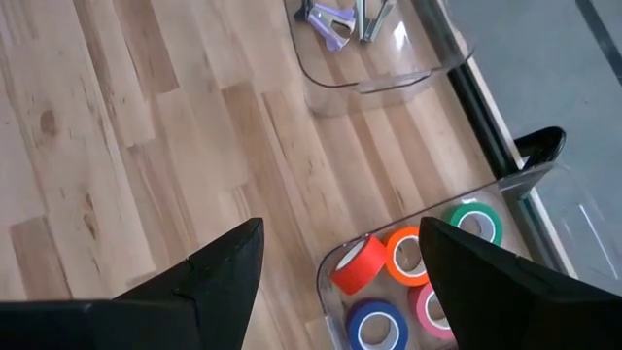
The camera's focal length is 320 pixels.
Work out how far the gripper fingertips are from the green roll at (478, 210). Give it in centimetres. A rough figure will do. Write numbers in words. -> Twenty-nine centimetres.
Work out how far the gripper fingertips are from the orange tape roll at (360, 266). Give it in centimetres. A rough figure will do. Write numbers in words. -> Twenty centimetres.
